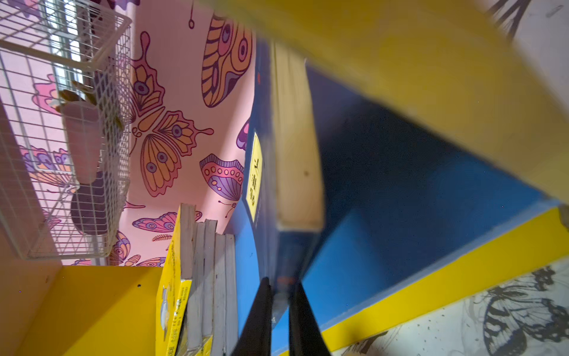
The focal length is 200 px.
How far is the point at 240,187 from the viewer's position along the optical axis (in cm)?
50.4

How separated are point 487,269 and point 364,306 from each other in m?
0.132

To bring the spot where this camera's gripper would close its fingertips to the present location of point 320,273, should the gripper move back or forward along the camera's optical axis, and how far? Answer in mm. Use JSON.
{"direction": "forward", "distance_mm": 41}

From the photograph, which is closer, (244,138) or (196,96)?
(196,96)

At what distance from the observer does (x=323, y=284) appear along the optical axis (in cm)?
13.1

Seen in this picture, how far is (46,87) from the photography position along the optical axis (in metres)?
0.281

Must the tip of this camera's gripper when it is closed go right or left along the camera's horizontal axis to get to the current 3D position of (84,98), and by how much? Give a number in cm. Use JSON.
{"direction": "left", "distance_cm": 16.9}

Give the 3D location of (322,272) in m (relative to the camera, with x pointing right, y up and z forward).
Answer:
(0.029, -0.062, 0.133)

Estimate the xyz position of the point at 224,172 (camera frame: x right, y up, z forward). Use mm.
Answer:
(-126, 2, 466)

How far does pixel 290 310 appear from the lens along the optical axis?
79 millimetres

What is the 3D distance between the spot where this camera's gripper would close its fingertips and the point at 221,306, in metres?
0.198

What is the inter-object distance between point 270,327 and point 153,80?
1.211 feet

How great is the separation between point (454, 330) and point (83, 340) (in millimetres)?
501

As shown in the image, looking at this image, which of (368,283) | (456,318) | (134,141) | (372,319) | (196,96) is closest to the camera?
(368,283)

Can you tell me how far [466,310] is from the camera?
0.172 meters

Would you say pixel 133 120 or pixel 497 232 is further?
pixel 133 120

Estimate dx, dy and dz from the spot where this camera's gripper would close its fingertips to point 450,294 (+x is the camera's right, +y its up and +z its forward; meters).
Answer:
(0.151, -0.048, 0.080)

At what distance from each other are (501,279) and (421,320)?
82mm

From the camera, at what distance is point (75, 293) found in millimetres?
348

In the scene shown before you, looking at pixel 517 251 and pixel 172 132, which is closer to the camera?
pixel 517 251

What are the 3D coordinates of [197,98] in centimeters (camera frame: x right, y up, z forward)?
(-14.2, 12.2, 34.9)

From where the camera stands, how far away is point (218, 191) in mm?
501

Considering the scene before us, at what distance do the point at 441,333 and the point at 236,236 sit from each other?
0.257m

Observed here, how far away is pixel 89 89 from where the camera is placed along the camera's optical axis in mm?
176

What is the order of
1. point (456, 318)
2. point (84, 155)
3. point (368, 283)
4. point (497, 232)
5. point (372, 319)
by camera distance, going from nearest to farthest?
point (497, 232), point (368, 283), point (456, 318), point (84, 155), point (372, 319)

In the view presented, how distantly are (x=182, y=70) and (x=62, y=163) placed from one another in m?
0.253

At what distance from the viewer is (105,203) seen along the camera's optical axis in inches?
9.50
